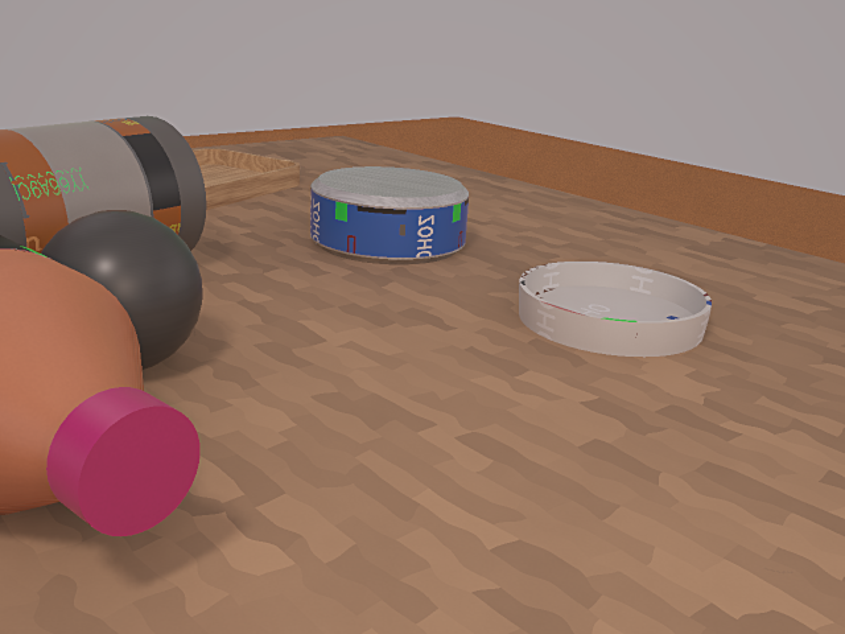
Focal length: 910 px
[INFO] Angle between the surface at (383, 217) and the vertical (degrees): 0
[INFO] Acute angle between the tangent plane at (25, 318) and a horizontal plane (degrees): 32
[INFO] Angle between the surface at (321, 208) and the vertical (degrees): 0
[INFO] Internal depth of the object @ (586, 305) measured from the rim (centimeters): 1.1
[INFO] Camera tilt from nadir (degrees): 70
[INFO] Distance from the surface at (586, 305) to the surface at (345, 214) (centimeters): 13.1
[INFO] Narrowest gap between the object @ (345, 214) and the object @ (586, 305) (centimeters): 6.3
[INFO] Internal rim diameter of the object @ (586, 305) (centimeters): 7.9
